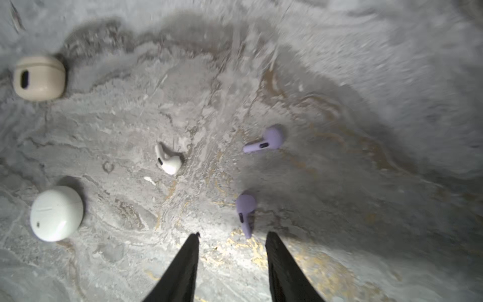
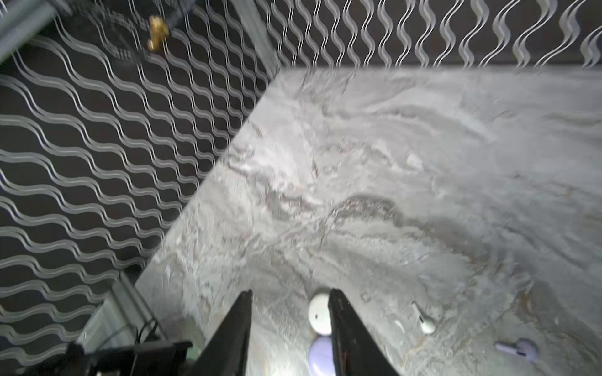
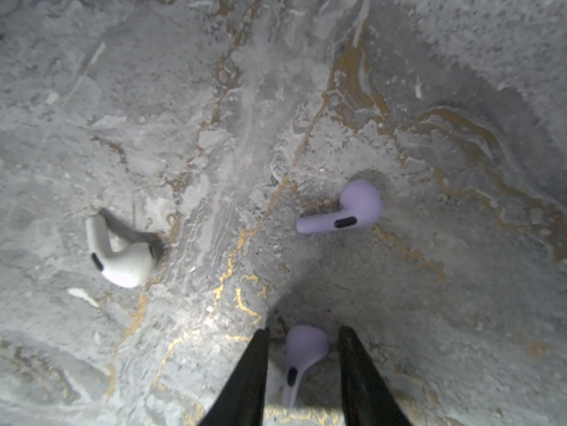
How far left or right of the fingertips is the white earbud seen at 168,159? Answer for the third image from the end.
5 cm to the left.

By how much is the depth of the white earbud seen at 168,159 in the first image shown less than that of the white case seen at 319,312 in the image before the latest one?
16 cm.

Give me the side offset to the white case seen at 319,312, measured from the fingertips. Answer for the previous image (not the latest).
5 cm to the right.

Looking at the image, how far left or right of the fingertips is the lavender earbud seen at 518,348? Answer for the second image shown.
25 cm to the right.

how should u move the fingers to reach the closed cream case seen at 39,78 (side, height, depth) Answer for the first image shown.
20 cm to the left, 7 cm up, 13 cm forward.

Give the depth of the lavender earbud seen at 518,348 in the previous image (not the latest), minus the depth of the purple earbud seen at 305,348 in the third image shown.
15 cm.

